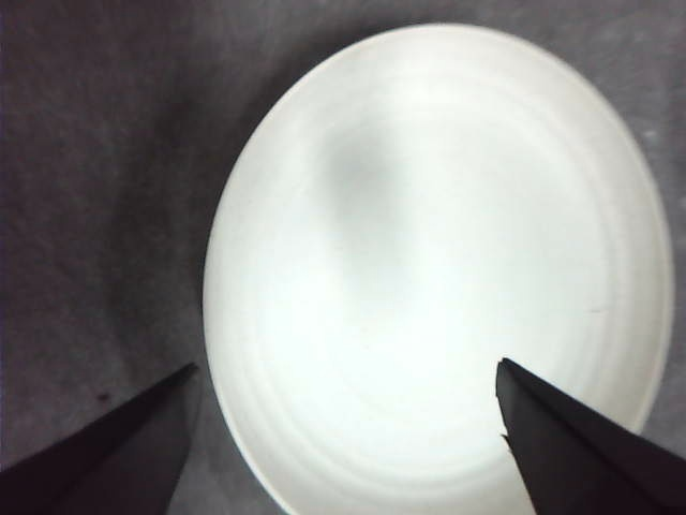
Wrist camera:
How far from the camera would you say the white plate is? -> 8.1 inches
